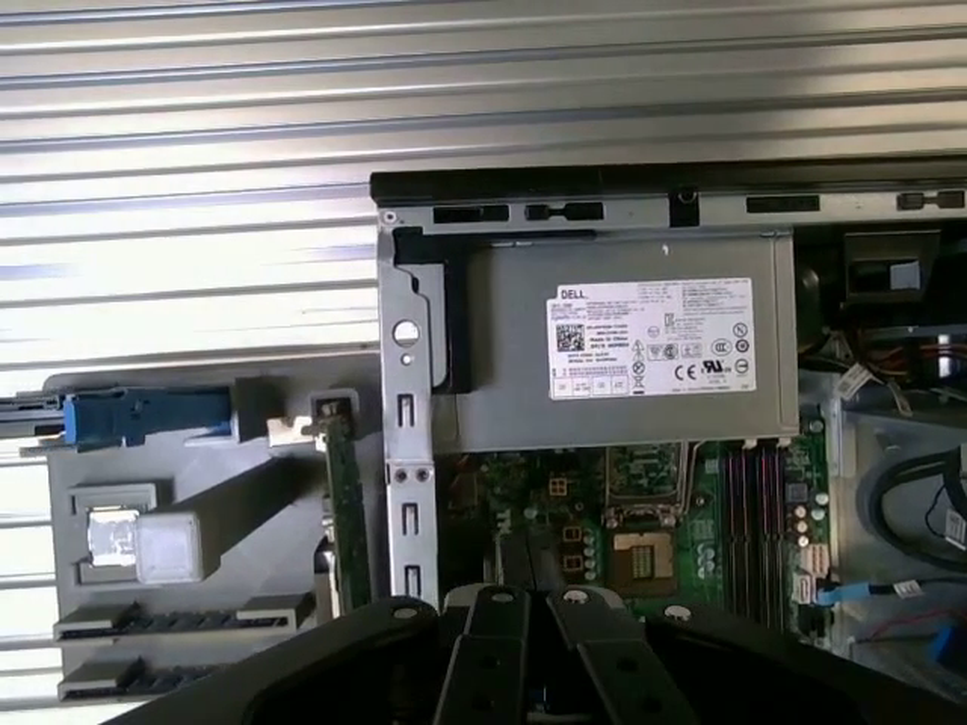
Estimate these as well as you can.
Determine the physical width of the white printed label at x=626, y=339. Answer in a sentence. The white printed label at x=626, y=339 is roughly 4.2 cm across.
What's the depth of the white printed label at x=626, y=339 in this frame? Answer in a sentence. Measured from the camera, the white printed label at x=626, y=339 is 22.3 cm away.
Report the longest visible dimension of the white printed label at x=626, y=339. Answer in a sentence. The estimate for the length of the white printed label at x=626, y=339 is 7.7 cm.
